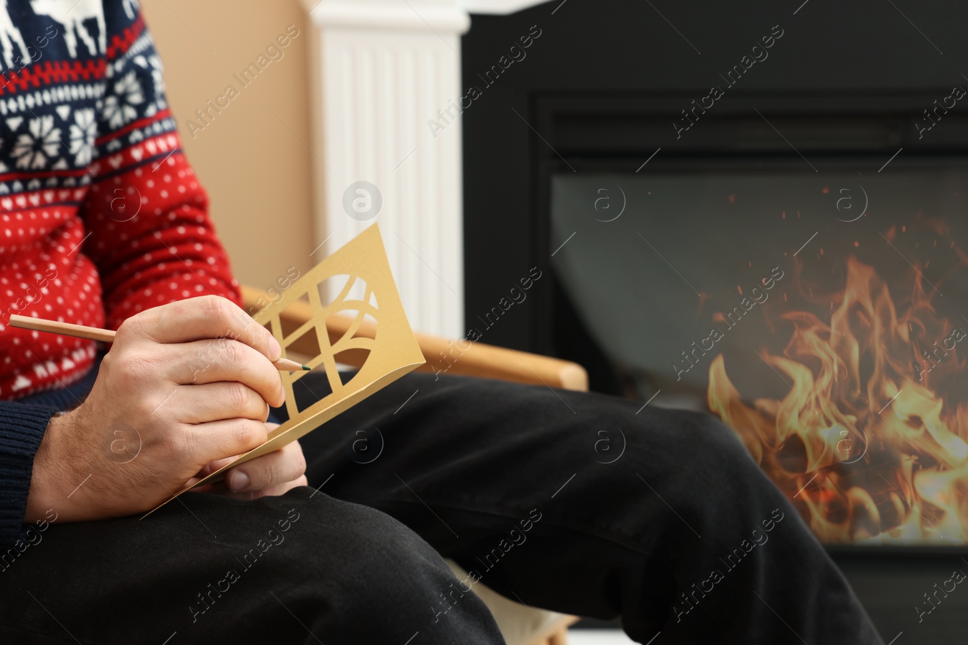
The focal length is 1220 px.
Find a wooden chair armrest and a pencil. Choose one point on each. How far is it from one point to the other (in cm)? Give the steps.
Wooden chair armrest: pixel (443, 352), depth ≈ 84.6 cm
Pencil: pixel (106, 335), depth ≈ 57.2 cm
Gap across the image ≈ 14.9 cm
Depth gap = 84.6 - 57.2 = 27.4 cm
Straight-line distance = sqrt(gap across the image^2 + depth gap^2) = sqrt(14.9^2 + 27.4^2) = 31.2 cm
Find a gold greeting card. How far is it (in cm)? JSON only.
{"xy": [362, 306], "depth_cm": 59.7}
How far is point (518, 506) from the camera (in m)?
0.671
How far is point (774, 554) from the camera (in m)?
0.648
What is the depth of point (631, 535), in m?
0.649
